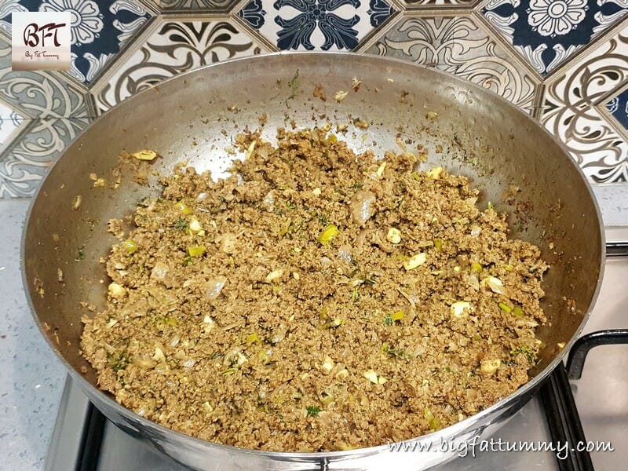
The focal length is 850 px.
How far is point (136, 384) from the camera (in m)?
0.473
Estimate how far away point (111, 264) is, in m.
0.529
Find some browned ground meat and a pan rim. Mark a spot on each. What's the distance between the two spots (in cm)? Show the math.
Browned ground meat: pixel (315, 302), depth ≈ 51.3 cm
Pan rim: pixel (357, 451), depth ≈ 39.6 cm
Gap in the image plane ≈ 6.3 cm
Depth gap = 51.3 - 39.6 = 11.7 cm
Total distance = sqrt(gap in the image plane^2 + depth gap^2) = sqrt(6.3^2 + 11.7^2) = 13.3 cm
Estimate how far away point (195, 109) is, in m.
0.558
